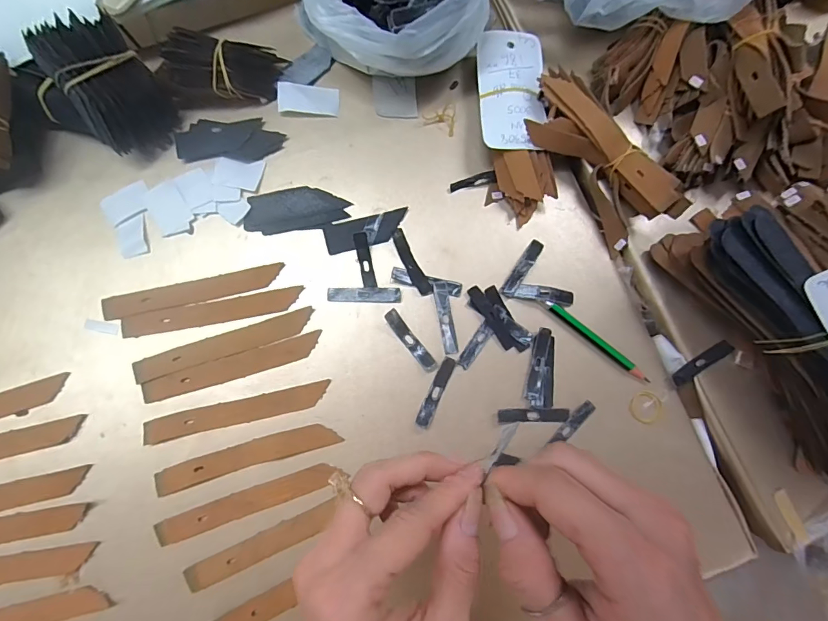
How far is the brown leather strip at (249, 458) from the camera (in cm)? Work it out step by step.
Opposite edges: (155, 484), (333, 430)
Actual span ≈ 12.9 cm
Span in the image = √((333 − 155)² + (484 − 430)²) = 186 px
Focal length ≈ 420 px
Depth = focal length × actual span / span in the image = 420 × 12.9 / 186 = 29.1 cm
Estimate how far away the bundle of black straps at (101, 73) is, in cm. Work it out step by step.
Opposite edges: (54, 15), (158, 150)
Actual span ≈ 11.8 cm
Span in the image = √((158 − 54)² + (150 − 15)²) = 170 px
Depth = focal length × actual span / span in the image = 420 × 11.8 / 170 = 29.2 cm
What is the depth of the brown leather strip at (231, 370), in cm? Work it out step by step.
Opposite edges: (143, 394), (317, 342)
Actual span ≈ 13.0 cm
Span in the image = √((317 − 143)² + (394 − 342)²) = 182 px
Depth = focal length × actual span / span in the image = 420 × 13.0 / 182 = 30.0 cm
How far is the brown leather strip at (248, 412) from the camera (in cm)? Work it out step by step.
Opposite edges: (143, 433), (325, 391)
Actual span ≈ 13.2 cm
Span in the image = √((325 − 143)² + (433 − 391)²) = 187 px
Depth = focal length × actual span / span in the image = 420 × 13.2 / 187 = 29.6 cm
